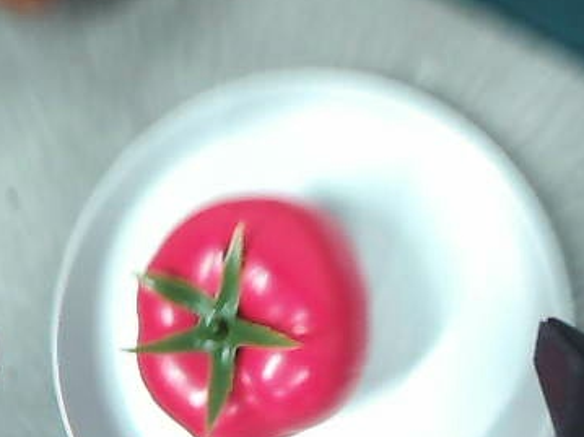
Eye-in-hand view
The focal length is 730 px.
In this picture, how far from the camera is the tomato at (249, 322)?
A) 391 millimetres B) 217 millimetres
B

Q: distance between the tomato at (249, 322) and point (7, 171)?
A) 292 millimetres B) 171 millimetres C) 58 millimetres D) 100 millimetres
B

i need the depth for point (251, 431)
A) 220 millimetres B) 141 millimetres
A

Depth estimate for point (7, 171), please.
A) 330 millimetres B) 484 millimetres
A

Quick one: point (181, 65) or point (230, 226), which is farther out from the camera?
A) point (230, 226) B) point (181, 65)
B

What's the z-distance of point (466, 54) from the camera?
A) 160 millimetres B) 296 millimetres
B

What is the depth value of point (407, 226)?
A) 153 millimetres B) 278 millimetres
B

